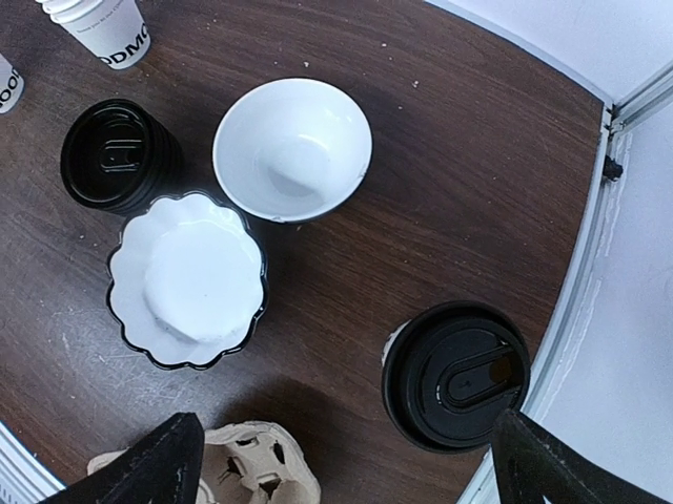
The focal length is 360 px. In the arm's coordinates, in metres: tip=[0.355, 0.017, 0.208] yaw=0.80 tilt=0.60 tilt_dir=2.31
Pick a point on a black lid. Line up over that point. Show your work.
Black lid: at (456, 368)
Spot straight below the gripper: (338, 359)
Offset right in the picture ~ 0.060 m
Offset up in the picture ~ 0.007 m (measured parallel to the ground, though from here the point appears below the landing spot)
Picture right, in the arm's axes = (cos(yaw), sin(yaw)) = (cos(0.80), sin(0.80)) = (0.697, 0.717)
Picture up, in the arm's axes = (-sin(yaw), cos(yaw)) = (-0.717, 0.697)
Move = offset right * picture right + offset up * picture up = 0.060 * (0.697, 0.717) + 0.007 * (-0.717, 0.697) = (0.037, 0.048) m
Goal = tip + move = (0.355, 0.017) + (0.037, 0.048) = (0.392, 0.065) m
Distance to move = sqrt(0.037**2 + 0.048**2) = 0.061 m
Already lined up (within 0.02 m)? 0.061 >= 0.02, so no
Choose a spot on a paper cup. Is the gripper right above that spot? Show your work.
Paper cup: at (108, 26)
Spot straight below the gripper: (338, 359)
Offset right in the picture ~ -0.227 m
Offset up in the picture ~ 0.310 m
Picture right, in the arm's axes = (cos(yaw), sin(yaw)) = (cos(0.80), sin(0.80)) = (0.697, 0.717)
Picture up, in the arm's axes = (-sin(yaw), cos(yaw)) = (-0.717, 0.697)
Move = offset right * picture right + offset up * picture up = -0.227 * (0.697, 0.717) + 0.310 * (-0.717, 0.697) = (-0.380, 0.053) m
Goal = tip + move = (0.355, 0.017) + (-0.380, 0.053) = (-0.025, 0.070) m
Distance to move = sqrt((-0.380)**2 + 0.053**2) = 0.384 m
Lined up (within 0.02 m)? 0.384 >= 0.02, so no
